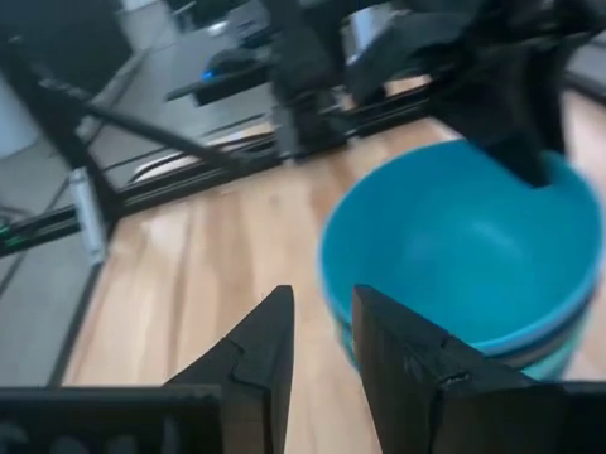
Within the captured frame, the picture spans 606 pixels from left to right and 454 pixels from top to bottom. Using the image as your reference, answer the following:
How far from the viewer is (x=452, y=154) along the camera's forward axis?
10.96 inches

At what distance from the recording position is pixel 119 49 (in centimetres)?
401.7

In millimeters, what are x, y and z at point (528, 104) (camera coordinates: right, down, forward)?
(135, -74, 252)

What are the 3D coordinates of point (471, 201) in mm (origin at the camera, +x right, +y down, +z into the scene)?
(114, -18, 285)

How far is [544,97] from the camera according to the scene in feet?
0.81

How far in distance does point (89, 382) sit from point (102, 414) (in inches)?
18.86

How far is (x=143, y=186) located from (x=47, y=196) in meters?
2.74

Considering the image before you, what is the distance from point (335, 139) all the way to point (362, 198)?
376 mm

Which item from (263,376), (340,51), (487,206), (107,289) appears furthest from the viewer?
(340,51)

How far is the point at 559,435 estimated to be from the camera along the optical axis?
4.0 centimetres

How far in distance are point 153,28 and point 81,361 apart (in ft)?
17.07

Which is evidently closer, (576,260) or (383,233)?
(576,260)

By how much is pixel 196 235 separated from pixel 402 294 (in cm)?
37.4

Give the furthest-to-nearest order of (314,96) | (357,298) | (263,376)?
(314,96)
(357,298)
(263,376)

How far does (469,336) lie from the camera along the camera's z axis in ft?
0.88

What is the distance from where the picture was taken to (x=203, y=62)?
3.285 ft

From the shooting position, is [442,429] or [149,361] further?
[149,361]

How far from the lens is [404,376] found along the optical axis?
0.243 ft

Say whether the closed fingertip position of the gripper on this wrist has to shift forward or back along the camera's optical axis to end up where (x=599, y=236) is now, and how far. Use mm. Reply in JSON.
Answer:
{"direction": "forward", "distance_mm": 97}

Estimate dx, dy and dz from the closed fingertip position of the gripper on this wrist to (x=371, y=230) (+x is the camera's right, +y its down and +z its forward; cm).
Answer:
(4.3, -1.7, 18.3)

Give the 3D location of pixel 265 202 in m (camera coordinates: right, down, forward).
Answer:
(-0.055, -0.036, 0.602)

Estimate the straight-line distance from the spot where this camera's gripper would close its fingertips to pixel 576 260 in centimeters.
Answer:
18.4

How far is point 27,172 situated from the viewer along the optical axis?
135.06 inches

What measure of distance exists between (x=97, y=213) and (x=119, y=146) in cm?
293.8

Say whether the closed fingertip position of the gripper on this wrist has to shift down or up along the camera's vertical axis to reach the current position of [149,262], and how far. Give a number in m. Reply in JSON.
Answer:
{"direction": "down", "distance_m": 0.032}

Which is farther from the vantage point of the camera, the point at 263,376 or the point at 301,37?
the point at 301,37

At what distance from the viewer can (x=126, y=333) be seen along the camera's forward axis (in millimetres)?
474
